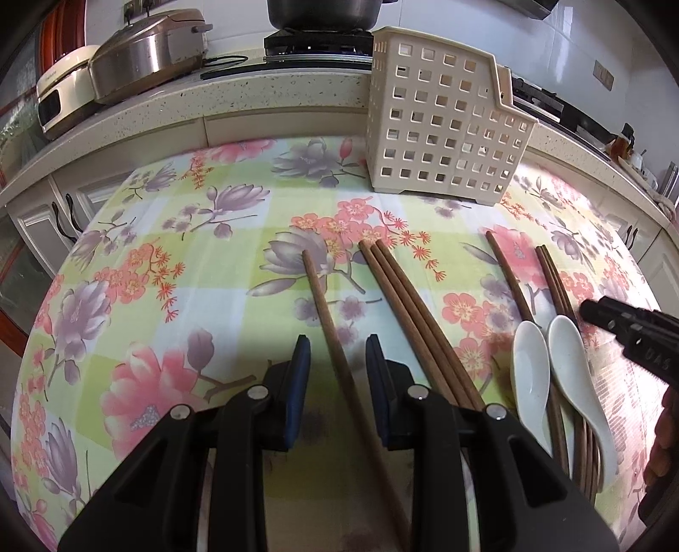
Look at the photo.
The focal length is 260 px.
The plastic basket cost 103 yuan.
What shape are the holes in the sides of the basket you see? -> The holes are roughly square.
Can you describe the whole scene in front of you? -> I'm in a kitchen, looking across a table with a flowery cover that holds brown chopsticks, two white spoons and a pale basket full of square holes. Behind it is a speckled counter with cookware and a stove, with white cabinets below. A hand holding a black device is partly visible at the right edge.
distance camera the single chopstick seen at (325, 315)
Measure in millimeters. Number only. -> 145
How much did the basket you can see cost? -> The basket cost 103 yuan.
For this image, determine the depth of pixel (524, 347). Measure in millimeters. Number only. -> 113
